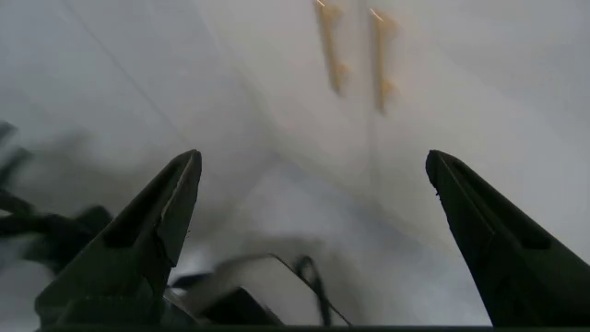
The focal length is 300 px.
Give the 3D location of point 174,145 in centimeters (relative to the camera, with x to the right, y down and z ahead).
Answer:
(-31.5, -5.4, 80.2)

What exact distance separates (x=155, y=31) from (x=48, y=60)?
0.20 m

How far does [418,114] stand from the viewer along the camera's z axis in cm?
46.0

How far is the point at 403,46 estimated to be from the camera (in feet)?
1.26

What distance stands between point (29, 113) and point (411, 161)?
2.399 ft

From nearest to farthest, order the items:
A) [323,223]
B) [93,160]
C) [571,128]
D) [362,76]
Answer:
[571,128] < [362,76] < [93,160] < [323,223]

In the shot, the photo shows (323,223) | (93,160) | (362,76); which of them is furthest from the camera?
(323,223)

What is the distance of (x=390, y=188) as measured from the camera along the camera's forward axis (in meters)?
0.72

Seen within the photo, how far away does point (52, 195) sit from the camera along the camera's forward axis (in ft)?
2.15

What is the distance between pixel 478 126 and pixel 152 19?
0.64 metres

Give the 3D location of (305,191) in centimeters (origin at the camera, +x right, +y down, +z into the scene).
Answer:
(4.4, 8.8, 102.9)

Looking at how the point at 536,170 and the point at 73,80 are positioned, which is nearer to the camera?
the point at 536,170

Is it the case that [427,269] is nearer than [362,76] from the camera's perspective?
No

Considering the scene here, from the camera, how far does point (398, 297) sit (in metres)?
0.78

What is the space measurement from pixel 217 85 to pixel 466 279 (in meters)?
0.82

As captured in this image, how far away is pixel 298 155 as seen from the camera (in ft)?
3.24

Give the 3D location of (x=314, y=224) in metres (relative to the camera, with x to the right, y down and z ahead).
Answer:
(0.070, 0.188, 0.956)

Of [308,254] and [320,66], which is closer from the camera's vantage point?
[320,66]

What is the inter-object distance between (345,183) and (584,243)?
540 mm

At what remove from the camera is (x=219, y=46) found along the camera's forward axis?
74.5cm

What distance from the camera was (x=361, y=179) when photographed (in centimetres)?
78.9

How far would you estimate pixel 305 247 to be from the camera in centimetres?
92.2

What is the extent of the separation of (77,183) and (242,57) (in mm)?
474
